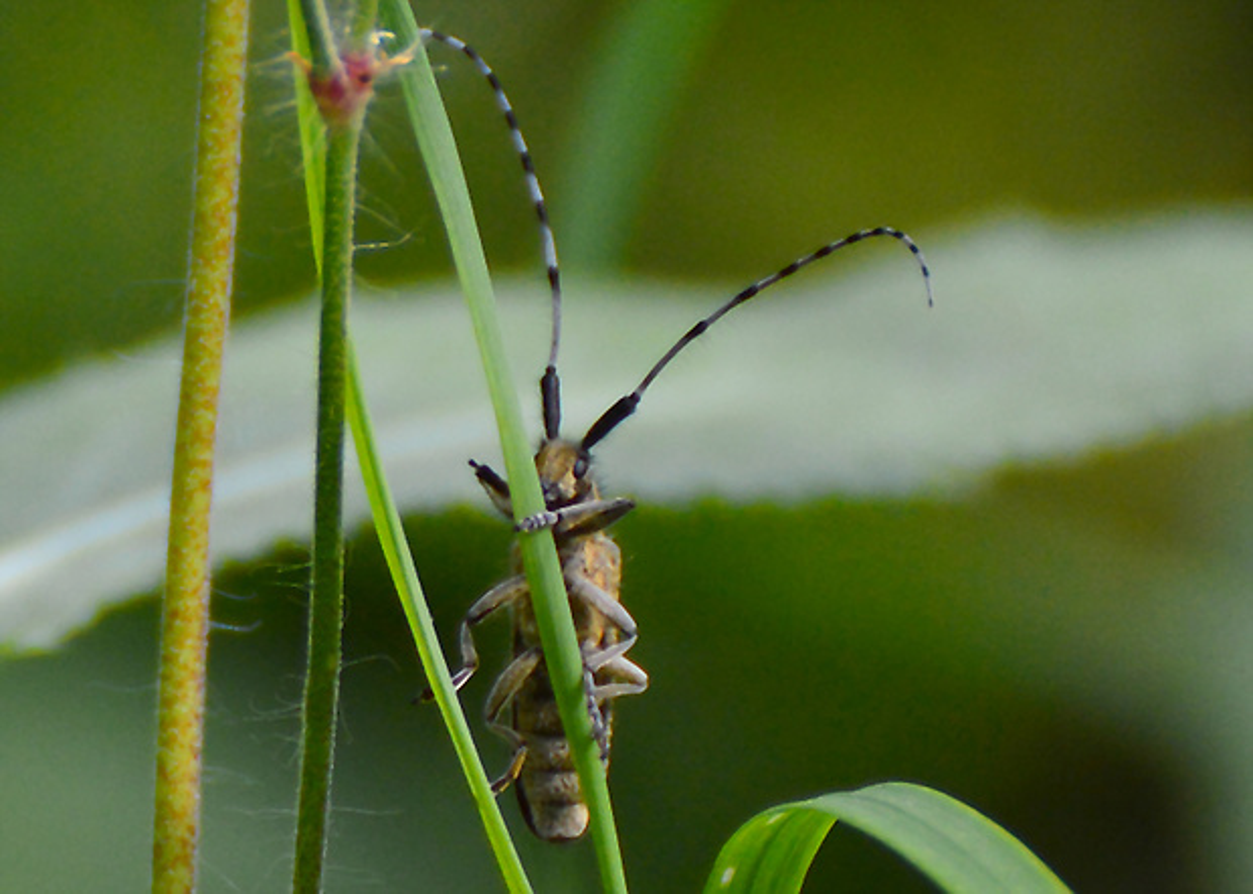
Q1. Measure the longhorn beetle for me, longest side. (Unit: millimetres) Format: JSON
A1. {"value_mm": 38}

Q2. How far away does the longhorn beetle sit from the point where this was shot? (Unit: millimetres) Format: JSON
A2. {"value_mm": 97}

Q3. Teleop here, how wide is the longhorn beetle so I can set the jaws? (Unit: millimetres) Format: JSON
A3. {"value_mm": 5}

